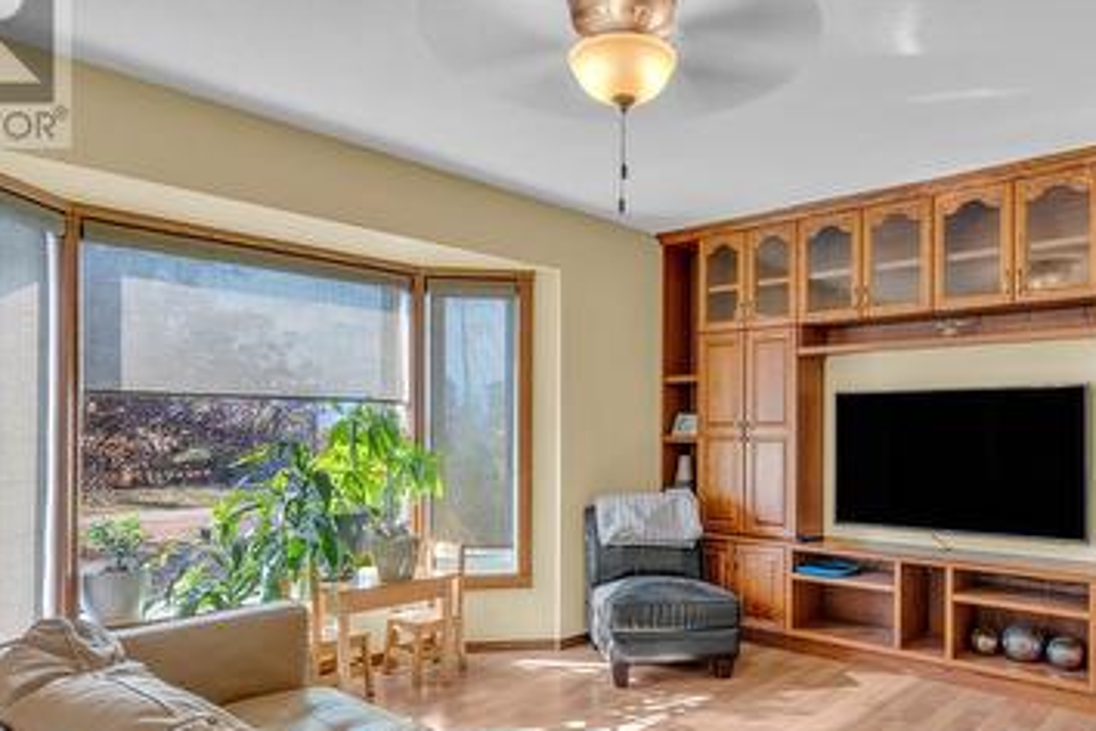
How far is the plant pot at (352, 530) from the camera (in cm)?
357.8
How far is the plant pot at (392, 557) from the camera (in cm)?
375.0
